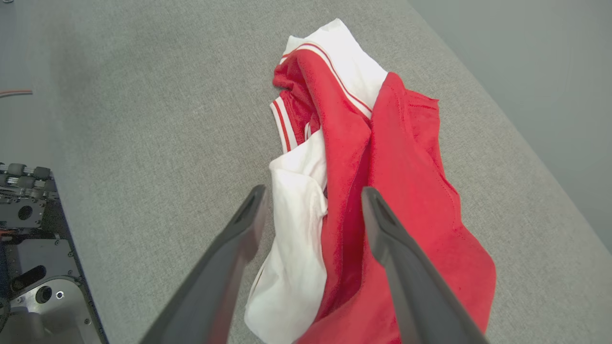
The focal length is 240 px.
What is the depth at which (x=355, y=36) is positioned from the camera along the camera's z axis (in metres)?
0.29

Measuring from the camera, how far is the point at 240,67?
0.26 m

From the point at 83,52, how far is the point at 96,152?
0.432ft

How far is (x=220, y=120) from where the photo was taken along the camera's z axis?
0.24 meters

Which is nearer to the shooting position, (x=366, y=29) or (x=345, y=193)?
(x=345, y=193)

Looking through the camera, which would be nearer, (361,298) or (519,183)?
(361,298)

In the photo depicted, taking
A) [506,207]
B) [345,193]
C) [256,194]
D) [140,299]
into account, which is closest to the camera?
[256,194]

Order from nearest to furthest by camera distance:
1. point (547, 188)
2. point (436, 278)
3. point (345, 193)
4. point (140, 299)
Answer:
point (436, 278) < point (345, 193) < point (140, 299) < point (547, 188)

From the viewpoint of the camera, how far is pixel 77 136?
236 mm

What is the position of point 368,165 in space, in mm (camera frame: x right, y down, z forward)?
(50, -4, 184)

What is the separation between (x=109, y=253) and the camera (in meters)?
0.21

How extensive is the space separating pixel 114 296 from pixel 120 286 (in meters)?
0.01

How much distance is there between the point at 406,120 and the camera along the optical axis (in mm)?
232

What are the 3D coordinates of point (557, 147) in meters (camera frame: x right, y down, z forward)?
(0.461, -0.043, 0.406)

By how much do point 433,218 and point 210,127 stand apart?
22.3 cm

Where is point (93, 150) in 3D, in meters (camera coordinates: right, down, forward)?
(-0.213, -0.021, 0.231)

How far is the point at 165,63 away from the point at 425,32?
1.098 ft

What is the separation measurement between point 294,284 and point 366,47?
0.27m

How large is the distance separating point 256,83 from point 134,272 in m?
0.21

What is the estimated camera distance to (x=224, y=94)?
9.68 inches

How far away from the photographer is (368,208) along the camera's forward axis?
95 millimetres

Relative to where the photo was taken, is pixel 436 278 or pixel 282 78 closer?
pixel 436 278

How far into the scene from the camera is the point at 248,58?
0.26 m
